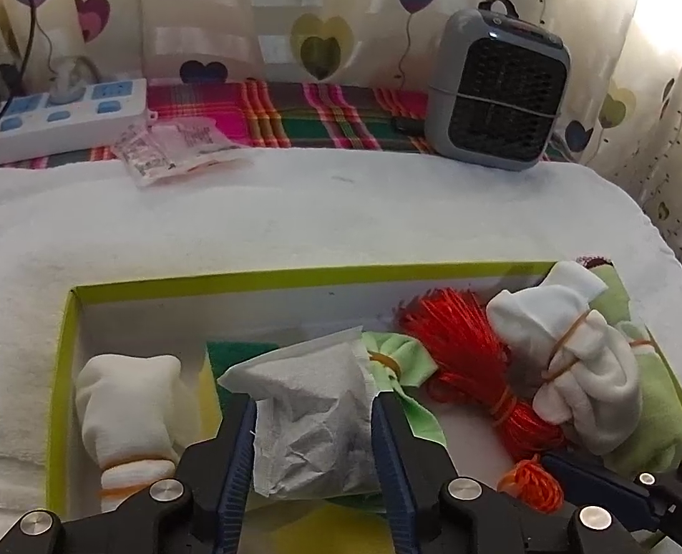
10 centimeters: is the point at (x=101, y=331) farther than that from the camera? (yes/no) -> yes
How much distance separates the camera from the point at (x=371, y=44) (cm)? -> roughly 39.6 centimeters
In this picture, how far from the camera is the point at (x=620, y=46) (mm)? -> roughly 384 millimeters
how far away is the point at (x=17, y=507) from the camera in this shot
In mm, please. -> roughly 114 millimeters
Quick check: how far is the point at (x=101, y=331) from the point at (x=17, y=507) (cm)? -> roughly 8.1 centimeters
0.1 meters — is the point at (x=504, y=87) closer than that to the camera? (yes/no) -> no
